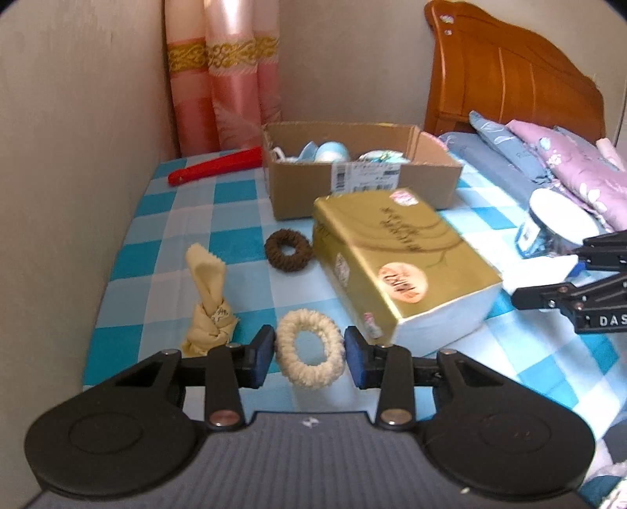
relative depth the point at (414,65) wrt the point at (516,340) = 0.792 m
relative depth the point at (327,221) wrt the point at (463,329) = 0.038 m
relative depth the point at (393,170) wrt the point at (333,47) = -0.618 m
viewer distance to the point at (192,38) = 0.408 m
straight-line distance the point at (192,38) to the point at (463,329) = 0.634 m
